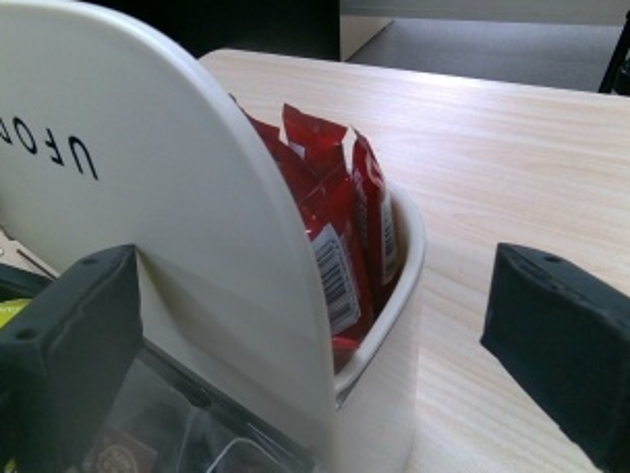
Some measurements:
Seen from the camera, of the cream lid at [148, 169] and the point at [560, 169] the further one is the point at [560, 169].
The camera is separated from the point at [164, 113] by 2.8 in.
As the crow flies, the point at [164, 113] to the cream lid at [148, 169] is 0.6 in.
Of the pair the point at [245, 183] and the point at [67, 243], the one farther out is the point at [67, 243].
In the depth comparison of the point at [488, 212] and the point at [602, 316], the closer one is the point at [602, 316].
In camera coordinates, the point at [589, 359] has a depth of 2.8 in.
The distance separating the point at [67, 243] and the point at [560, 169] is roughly 12.7 in.
